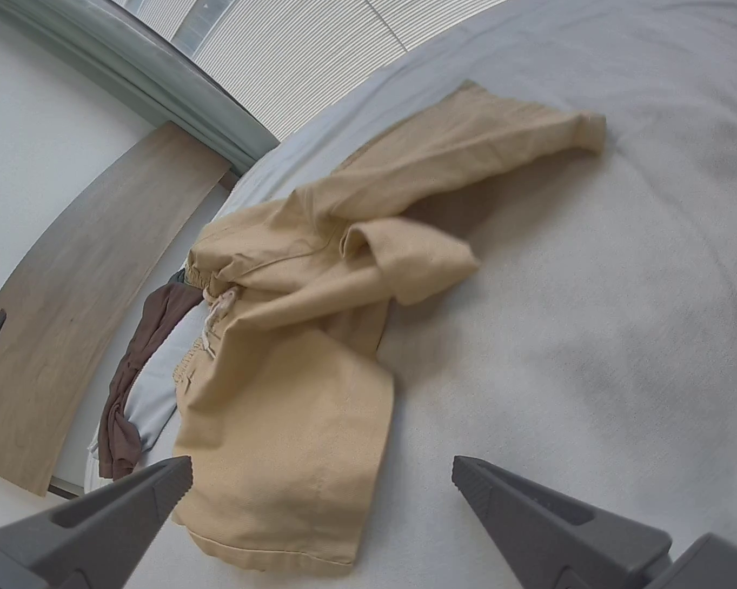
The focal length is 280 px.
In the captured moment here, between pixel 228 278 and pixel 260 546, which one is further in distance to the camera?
pixel 228 278

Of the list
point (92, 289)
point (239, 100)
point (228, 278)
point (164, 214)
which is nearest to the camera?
point (228, 278)

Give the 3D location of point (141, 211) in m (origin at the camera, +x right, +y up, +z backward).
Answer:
(-0.835, 0.336, -0.828)

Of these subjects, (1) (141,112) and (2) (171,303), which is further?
(1) (141,112)

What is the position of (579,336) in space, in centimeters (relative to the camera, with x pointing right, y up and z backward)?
(8.6, -1.5, -10.0)

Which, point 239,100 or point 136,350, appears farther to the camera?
point 239,100

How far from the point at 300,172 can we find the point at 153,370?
0.437 metres

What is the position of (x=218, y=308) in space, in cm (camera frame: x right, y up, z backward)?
(-16.3, -1.4, -27.7)

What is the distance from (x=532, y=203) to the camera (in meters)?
0.151

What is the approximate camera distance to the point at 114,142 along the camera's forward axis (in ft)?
2.683

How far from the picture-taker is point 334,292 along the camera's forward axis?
0.122 meters

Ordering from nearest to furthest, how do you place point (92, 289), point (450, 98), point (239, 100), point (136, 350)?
point (450, 98)
point (136, 350)
point (92, 289)
point (239, 100)

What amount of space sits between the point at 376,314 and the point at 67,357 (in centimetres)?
93.5

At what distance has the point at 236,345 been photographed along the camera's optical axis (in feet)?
0.412

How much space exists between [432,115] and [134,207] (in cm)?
107.7

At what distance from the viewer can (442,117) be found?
0.883ft

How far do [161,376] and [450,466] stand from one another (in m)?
0.383

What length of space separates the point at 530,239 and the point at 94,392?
1.026m

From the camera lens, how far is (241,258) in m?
0.235

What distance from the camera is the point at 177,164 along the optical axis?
98.9 centimetres

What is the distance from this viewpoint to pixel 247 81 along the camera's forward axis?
95.9cm

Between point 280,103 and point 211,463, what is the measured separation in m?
1.338

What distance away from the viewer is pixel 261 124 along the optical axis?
3.665ft
